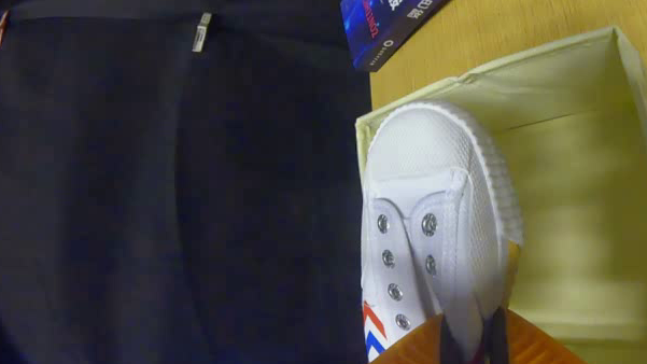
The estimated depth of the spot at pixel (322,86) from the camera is 89.5 centimeters.
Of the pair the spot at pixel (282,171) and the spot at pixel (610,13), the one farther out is the spot at pixel (282,171).
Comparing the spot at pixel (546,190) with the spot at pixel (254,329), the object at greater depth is the spot at pixel (254,329).
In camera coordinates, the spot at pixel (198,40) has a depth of 80.5 centimeters.
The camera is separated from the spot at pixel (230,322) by 70.7 centimeters.
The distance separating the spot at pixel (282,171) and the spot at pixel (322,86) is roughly 27.4 centimeters.
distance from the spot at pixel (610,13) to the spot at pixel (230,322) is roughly 86.4 centimeters
